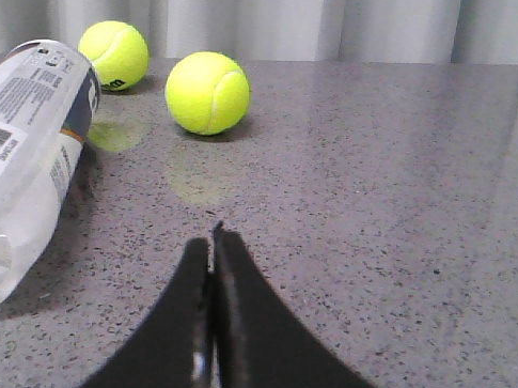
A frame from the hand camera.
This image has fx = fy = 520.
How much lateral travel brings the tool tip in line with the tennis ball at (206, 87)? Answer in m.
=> Left: 0.004 m
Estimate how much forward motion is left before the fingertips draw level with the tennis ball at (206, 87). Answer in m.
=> Approximately 0.286 m
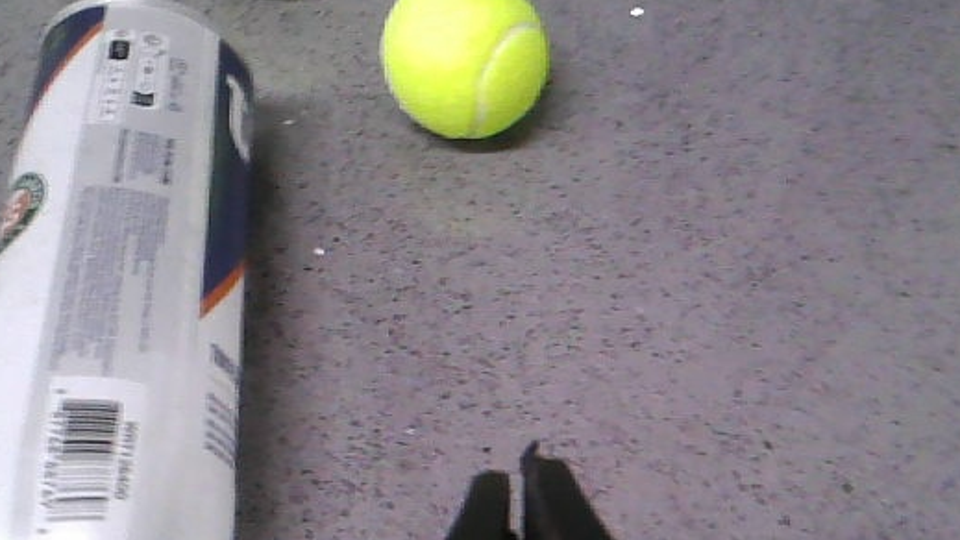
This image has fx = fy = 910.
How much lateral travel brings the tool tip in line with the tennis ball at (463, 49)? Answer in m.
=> Left: 0.021 m
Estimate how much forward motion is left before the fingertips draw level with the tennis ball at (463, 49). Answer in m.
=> Approximately 0.258 m
